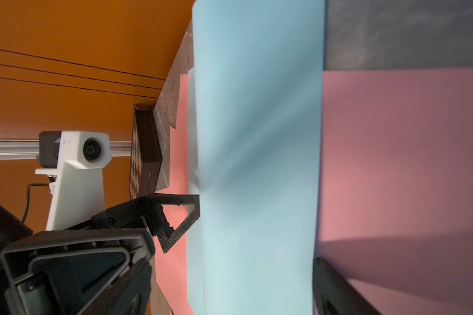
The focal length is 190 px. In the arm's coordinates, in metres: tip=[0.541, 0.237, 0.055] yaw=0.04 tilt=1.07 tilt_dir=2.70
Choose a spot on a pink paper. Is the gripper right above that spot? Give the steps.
Pink paper: pixel (412, 227)
Going straight down, the gripper lands at: (287, 247)
Gap right in the picture ≈ 0.056 m
Gap up in the picture ≈ 0.030 m
Picture right, in the arm's axes = (cos(yaw), sin(yaw)) = (cos(0.04), sin(0.04)) = (0.999, 0.040)
Picture up, in the arm's axes = (-sin(yaw), cos(yaw)) = (-0.040, 0.999)
Move = gap right · picture right + gap up · picture up = 0.056 · (0.999, 0.040) + 0.030 · (-0.040, 0.999) = (0.055, 0.032) m
Goal = tip + move = (0.541, 0.237) + (0.055, 0.032) = (0.596, 0.269) m
Length of the move = √(0.055² + 0.032²) = 0.064 m
Lined up (within 0.02 m)? 0.064 ≥ 0.02, so no
